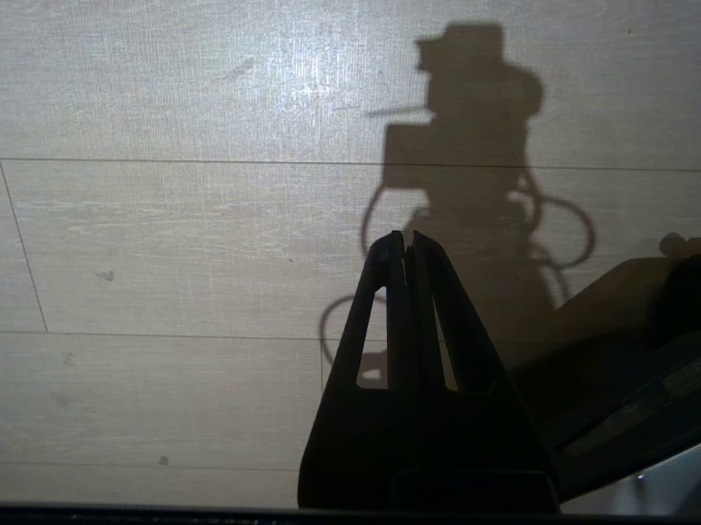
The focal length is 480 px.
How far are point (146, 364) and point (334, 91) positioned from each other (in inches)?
14.74

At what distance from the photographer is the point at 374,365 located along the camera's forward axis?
54.1cm

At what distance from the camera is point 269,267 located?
503 millimetres

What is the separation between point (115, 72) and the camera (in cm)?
43.5

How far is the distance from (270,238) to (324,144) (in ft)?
0.365

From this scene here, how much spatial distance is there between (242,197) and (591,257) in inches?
14.30

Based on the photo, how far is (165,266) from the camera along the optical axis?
50.7cm

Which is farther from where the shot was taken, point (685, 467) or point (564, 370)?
point (564, 370)

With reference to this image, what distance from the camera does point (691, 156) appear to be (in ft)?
1.444

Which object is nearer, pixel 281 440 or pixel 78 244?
pixel 78 244

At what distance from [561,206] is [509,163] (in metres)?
0.070

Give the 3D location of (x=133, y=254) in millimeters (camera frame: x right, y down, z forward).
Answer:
(-227, -8, 503)

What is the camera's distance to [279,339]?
535 millimetres

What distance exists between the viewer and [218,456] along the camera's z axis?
0.608 m

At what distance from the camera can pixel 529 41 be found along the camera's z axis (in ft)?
1.343

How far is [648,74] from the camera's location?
1.360 ft

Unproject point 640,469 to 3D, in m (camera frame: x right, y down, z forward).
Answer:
(0.178, 0.128, 0.282)

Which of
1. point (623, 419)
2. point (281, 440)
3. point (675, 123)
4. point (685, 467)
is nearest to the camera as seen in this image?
point (685, 467)

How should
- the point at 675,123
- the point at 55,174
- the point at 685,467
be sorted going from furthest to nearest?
the point at 55,174 → the point at 675,123 → the point at 685,467

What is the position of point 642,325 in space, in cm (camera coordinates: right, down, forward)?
(32.4, 7.0, 51.0)

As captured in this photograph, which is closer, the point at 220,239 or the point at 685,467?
the point at 685,467

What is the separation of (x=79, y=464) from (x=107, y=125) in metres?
0.451

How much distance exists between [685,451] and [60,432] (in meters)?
0.666
